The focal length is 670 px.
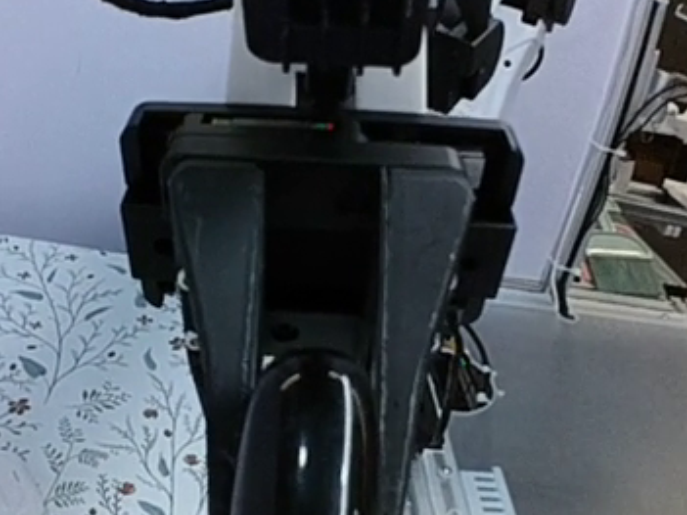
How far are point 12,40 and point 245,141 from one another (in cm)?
61.9

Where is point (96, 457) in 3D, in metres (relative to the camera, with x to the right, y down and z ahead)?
(-0.175, 0.147, 0.447)

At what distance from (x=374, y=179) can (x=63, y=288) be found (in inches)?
21.52

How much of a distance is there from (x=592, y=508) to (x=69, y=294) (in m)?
0.514

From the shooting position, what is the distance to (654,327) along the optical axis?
81.2 centimetres

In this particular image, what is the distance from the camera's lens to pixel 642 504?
1.705 feet

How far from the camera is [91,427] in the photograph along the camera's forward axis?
1.539 feet

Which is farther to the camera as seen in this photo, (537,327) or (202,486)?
(537,327)

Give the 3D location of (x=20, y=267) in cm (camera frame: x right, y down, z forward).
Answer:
(-33.0, 1.2, 62.9)

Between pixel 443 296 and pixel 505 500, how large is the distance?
0.426m

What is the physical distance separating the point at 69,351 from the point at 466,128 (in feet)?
1.550

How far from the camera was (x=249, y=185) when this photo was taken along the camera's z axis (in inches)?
5.54

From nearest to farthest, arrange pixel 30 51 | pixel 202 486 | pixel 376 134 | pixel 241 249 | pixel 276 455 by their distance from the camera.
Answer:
1. pixel 276 455
2. pixel 241 249
3. pixel 376 134
4. pixel 202 486
5. pixel 30 51

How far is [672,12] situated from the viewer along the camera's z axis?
2.170 ft

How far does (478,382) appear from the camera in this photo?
0.626m

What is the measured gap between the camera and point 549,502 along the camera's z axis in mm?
506

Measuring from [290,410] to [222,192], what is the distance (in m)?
0.055

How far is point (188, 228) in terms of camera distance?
135 mm

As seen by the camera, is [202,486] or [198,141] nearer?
[198,141]

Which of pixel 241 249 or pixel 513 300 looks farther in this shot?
pixel 513 300

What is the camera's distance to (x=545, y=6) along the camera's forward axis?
1.513 feet

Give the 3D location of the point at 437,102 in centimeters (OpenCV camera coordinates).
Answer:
(4.0, -6.4, 27.4)

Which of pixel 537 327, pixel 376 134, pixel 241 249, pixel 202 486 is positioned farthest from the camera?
pixel 537 327
